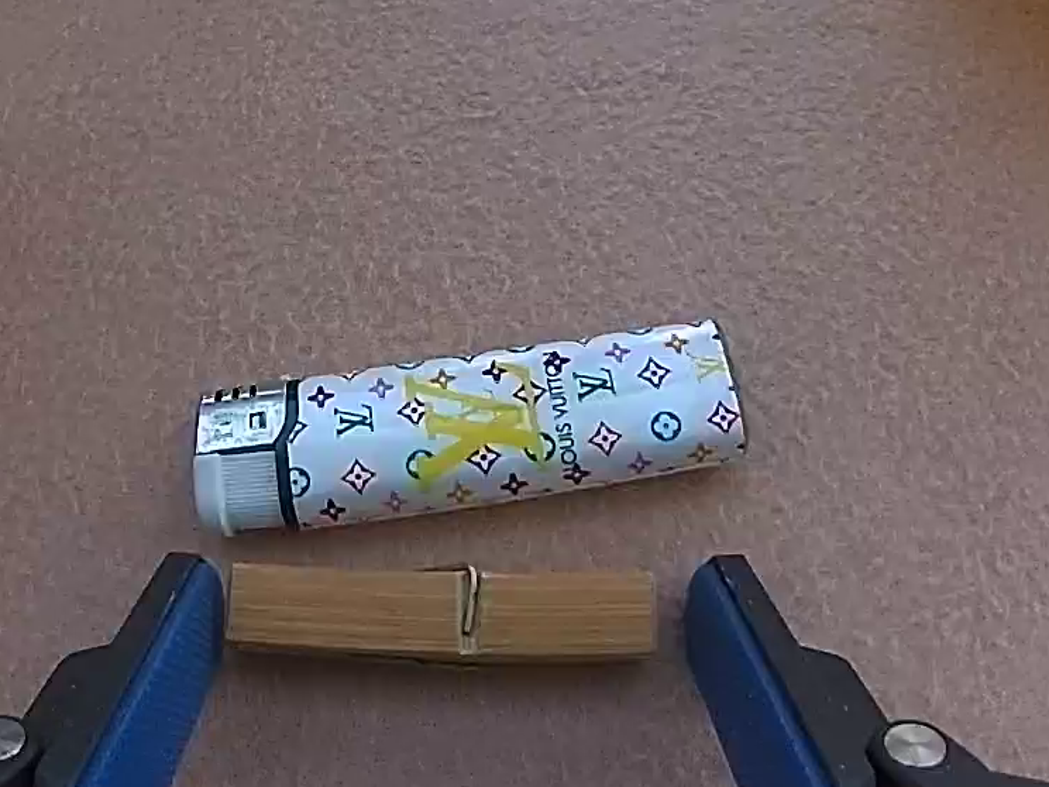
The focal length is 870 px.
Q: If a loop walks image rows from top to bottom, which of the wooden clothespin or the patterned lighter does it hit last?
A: the wooden clothespin
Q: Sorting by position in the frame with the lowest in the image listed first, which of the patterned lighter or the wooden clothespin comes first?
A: the wooden clothespin
